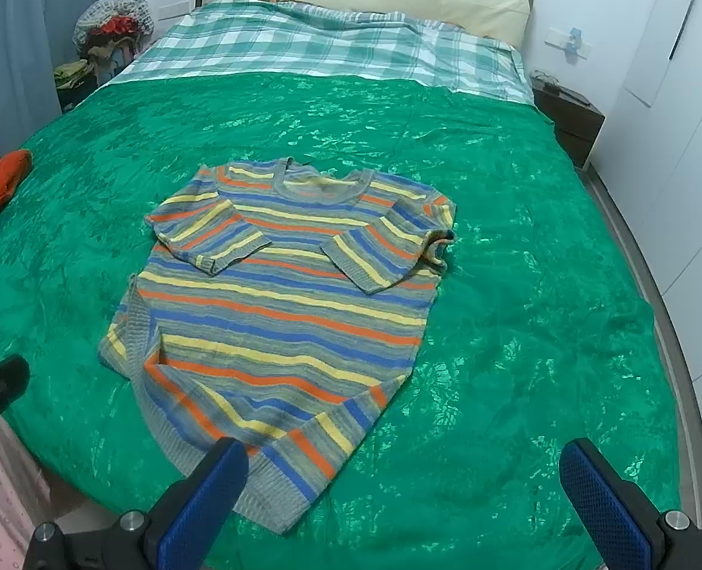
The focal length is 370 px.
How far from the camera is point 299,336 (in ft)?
1.213

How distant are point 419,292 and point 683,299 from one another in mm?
1233

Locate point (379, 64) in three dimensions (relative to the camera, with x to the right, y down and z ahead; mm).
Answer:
(73, -811, 1149)

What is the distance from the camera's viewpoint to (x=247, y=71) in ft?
3.543

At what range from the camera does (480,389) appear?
0.337 meters

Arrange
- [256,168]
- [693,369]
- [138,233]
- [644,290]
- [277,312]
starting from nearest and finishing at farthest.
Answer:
[277,312] < [138,233] < [256,168] < [693,369] < [644,290]

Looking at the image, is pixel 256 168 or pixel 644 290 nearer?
pixel 256 168

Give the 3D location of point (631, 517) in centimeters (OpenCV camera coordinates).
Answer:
(6.4, 5.2, 5.2)

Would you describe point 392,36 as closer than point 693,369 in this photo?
No

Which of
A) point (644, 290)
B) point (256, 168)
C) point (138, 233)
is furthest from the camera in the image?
point (644, 290)

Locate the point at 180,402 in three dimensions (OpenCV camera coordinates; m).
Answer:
(-0.153, 0.097, 0.282)

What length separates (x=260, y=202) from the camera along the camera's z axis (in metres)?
0.518

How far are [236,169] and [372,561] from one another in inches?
23.03

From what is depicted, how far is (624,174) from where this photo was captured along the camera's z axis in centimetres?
136.1

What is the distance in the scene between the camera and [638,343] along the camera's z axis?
371 mm

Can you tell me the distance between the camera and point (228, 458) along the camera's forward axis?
96 millimetres

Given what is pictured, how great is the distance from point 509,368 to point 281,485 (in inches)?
10.13

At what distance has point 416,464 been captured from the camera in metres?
0.287

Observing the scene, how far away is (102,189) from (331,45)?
1059 millimetres

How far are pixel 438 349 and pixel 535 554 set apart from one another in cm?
23.3

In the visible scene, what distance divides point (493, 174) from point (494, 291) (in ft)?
1.005

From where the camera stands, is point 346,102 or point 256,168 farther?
point 346,102

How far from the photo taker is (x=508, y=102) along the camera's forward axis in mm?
983
